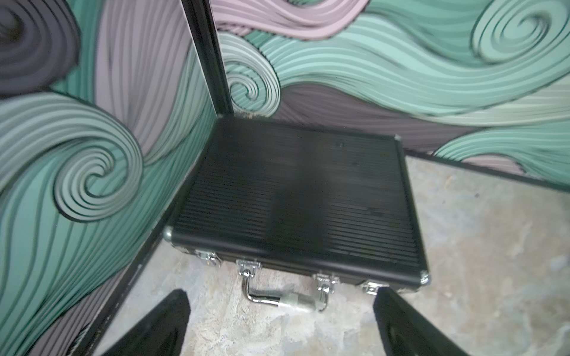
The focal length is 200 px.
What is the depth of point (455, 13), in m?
0.24
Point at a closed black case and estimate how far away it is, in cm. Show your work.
Pixel: (296, 200)
Endpoints: (187, 184), (417, 216)
Size in the image = sqrt((417 - 187)^2 + (216 - 184)^2) = 232 px
Physical size: about 28.6 cm
Depth = focal length * physical size / size in the image = 200 * 28.6 / 232 = 24.7 cm
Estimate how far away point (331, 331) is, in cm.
23.3
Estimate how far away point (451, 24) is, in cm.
25.2
